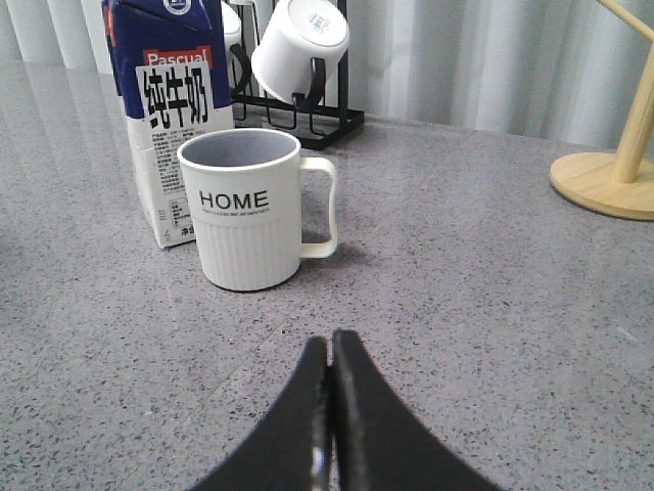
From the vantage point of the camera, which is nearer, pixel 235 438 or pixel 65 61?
pixel 235 438

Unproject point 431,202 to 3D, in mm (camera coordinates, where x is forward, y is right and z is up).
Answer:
(483, 104, 30)

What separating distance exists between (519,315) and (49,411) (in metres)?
0.29

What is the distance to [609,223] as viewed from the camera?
1.438 feet

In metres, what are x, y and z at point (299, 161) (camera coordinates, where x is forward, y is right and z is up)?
(0.334, -0.016, 0.048)

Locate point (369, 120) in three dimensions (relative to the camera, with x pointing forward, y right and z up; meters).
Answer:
(0.712, 0.064, 0.160)

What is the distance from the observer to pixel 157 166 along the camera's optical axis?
1.228 ft

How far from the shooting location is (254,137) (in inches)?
14.18

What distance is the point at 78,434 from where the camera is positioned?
0.26m

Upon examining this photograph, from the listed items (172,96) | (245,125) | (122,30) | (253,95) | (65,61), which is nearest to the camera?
(122,30)

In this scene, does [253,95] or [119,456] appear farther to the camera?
[253,95]

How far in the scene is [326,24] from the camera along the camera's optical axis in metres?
0.53

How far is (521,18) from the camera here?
0.60 m

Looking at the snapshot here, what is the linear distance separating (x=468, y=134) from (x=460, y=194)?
0.18 metres

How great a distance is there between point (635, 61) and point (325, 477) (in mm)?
651

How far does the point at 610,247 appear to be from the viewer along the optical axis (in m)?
0.41

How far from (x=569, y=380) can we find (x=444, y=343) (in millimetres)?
71

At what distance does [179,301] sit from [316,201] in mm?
184

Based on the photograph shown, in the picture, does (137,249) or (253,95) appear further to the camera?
(253,95)

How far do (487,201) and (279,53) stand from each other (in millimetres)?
262

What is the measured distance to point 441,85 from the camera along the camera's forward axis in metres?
0.70

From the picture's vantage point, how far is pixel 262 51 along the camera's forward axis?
1.817 ft

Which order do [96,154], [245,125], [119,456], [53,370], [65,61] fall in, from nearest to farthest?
[119,456] → [53,370] → [96,154] → [245,125] → [65,61]
